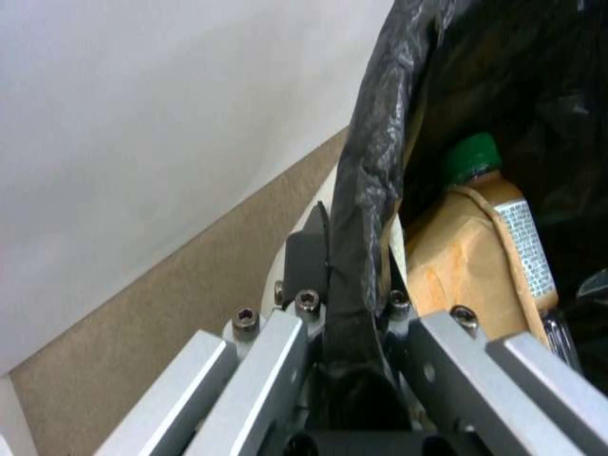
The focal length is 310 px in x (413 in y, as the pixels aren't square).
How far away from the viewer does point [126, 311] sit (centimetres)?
Looks like 46.1cm.
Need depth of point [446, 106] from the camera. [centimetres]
18.4cm from the camera.
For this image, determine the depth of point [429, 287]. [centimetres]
The camera is 18.8cm from point [429, 287].
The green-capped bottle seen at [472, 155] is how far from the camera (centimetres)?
The depth is 21.1cm.
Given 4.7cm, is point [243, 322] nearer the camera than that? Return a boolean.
false
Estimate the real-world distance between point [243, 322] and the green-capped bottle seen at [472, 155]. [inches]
Roughly 7.3in.
